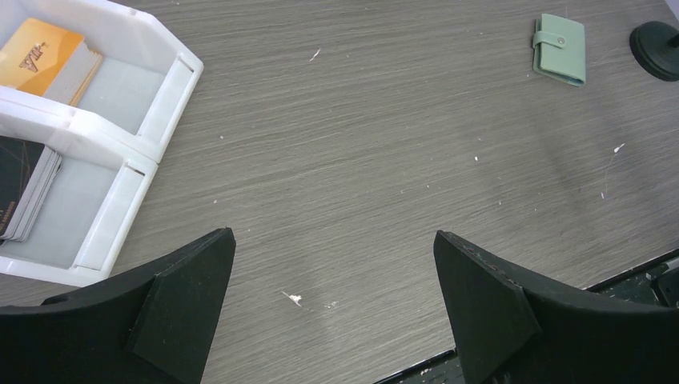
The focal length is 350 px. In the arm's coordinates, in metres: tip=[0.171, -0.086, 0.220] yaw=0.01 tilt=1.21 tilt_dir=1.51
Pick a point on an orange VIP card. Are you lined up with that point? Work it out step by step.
Orange VIP card: pixel (36, 52)
Going straight down, the gripper lands at: (294, 279)
Offset right in the picture: about -0.255 m
Offset up in the picture: about 0.201 m
Picture right, in the arm's axes = (cos(yaw), sin(yaw)) = (cos(0.01), sin(0.01)) = (1.000, 0.010)
Picture up, in the arm's axes = (-sin(yaw), cos(yaw)) = (-0.010, 1.000)
Move = offset right * picture right + offset up * picture up = -0.255 * (1.000, 0.010) + 0.201 * (-0.010, 1.000) = (-0.257, 0.198) m
Target = tip + move = (0.171, -0.086) + (-0.257, 0.198) = (-0.086, 0.112) m
Length of the move = sqrt((-0.257)^2 + 0.198^2) = 0.324 m
Lined up (within 0.02 m)? 0.324 >= 0.02, so no
